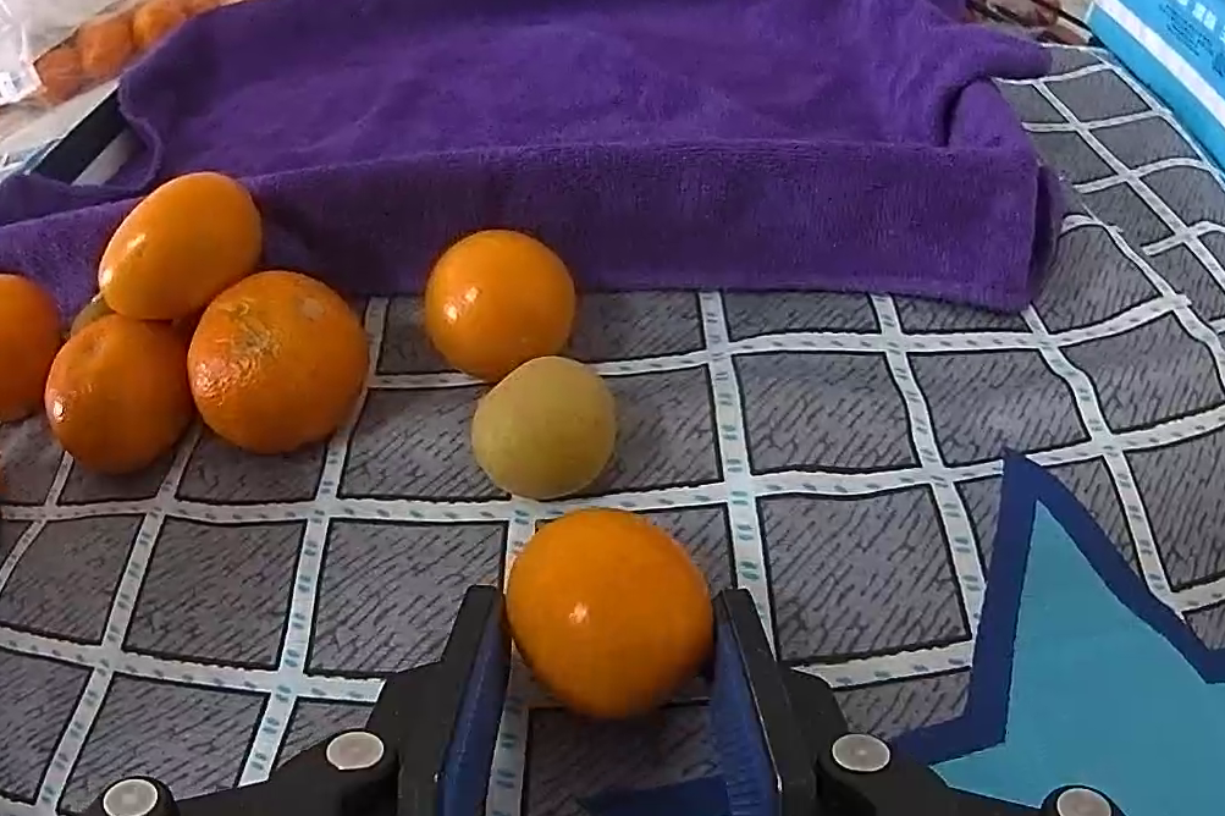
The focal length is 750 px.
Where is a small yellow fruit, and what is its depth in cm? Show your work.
Position in the image: (542, 428)
Opposite edges: (495, 483), (600, 377)
Size in pixels = √((600 − 495)² + (483 − 377)²) = 149 px
True size ≈ 2.8 cm
Distance from the camera = focal length × true size ÷ size in pixels = 750 × 2.8 ÷ 149 = 14.1 cm
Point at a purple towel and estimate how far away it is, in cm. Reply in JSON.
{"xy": [671, 114], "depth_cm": 23.4}
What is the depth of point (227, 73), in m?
0.30
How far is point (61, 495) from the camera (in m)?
0.15
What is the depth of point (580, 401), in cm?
13.9
